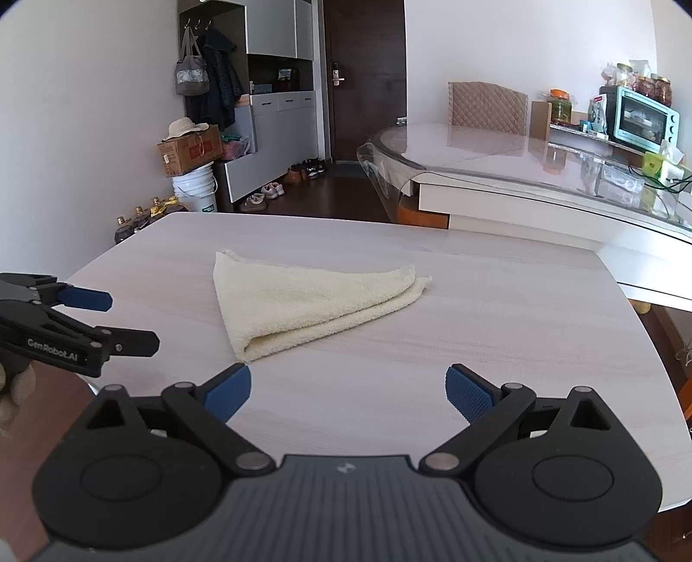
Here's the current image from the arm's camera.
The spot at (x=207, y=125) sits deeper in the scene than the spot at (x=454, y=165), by 1.45 metres.
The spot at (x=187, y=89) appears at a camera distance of 1.78 metres.
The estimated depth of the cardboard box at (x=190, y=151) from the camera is 1.79 metres.
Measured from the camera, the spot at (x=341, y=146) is 3.45 metres away.
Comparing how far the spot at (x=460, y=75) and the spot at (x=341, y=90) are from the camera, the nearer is the spot at (x=460, y=75).
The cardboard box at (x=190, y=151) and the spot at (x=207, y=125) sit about 0.25 metres from each other.
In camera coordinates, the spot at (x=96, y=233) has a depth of 1.49 metres.
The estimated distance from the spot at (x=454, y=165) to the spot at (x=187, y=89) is 2.28 metres.
